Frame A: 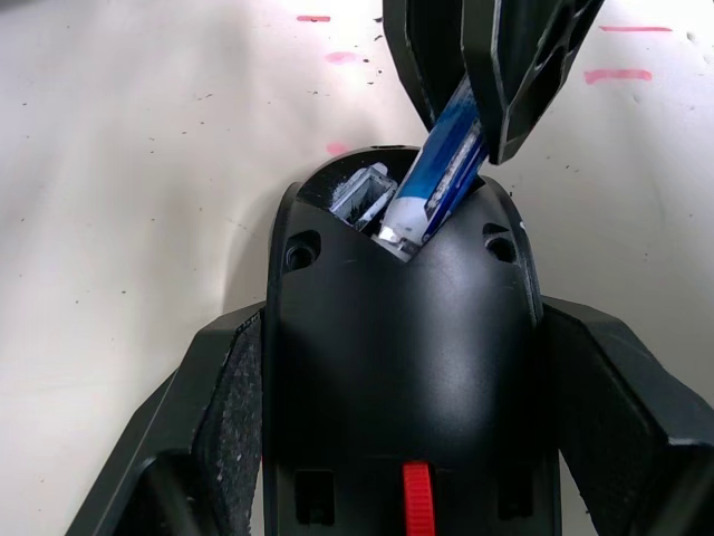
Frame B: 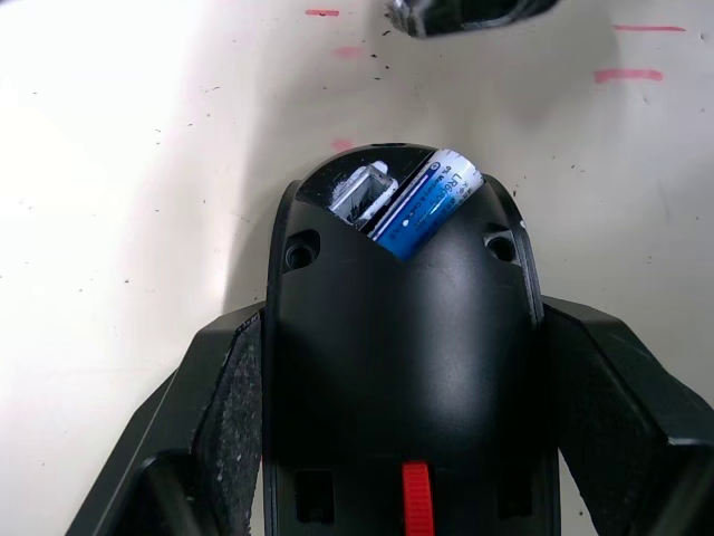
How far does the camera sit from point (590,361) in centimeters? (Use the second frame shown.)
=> 7 centimeters
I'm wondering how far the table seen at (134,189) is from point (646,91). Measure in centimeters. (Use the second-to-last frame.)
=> 15 centimeters
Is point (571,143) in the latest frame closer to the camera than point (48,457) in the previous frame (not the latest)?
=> no
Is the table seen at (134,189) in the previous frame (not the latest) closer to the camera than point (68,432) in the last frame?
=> no
